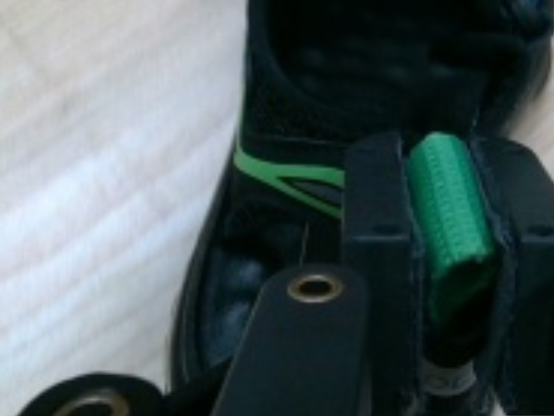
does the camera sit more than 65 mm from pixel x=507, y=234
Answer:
Yes.
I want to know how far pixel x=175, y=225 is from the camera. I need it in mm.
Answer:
~195 mm.
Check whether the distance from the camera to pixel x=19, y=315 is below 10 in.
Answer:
Yes.
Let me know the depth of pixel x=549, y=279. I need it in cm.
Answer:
~8.1 cm.
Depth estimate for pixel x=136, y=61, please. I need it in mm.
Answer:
~213 mm.
